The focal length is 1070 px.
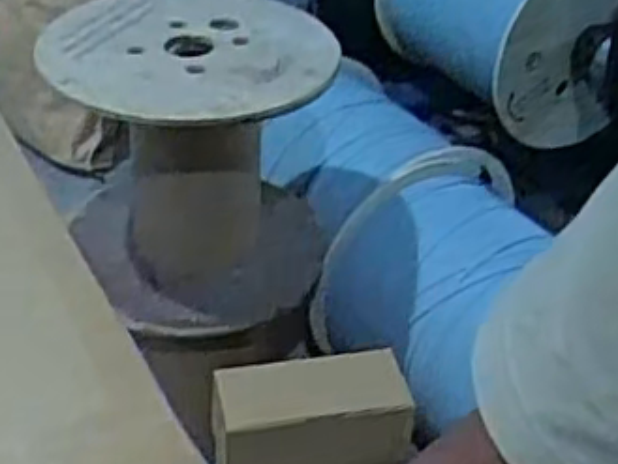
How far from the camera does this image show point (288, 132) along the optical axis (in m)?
1.505

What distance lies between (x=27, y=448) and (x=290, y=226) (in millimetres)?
860

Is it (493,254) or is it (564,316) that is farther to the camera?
(493,254)

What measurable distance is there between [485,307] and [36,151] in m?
0.965

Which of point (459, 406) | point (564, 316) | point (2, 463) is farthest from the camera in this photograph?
point (459, 406)

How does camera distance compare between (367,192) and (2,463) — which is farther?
(367,192)

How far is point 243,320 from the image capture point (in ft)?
4.203

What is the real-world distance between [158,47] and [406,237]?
1.430 feet

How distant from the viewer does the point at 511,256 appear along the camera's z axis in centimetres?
133.9

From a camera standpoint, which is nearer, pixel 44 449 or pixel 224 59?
pixel 44 449

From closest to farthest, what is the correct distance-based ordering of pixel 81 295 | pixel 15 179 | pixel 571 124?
pixel 81 295 → pixel 15 179 → pixel 571 124

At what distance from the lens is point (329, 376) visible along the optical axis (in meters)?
1.202

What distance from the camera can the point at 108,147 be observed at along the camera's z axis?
1.937 metres

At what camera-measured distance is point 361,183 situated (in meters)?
1.430

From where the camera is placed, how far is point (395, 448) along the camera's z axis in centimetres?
120.3

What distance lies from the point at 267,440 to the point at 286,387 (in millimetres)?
63

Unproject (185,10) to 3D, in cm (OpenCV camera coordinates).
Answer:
(-14.9, -26.6, 126.9)

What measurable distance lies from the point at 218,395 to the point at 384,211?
37.4 cm

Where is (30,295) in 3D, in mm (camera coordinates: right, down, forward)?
(-149, 34, 568)

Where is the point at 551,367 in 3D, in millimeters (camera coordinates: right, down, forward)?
(86, 48, 383)

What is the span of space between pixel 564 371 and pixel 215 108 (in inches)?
29.53

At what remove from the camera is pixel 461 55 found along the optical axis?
1.794 meters

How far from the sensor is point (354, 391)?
46.88 inches
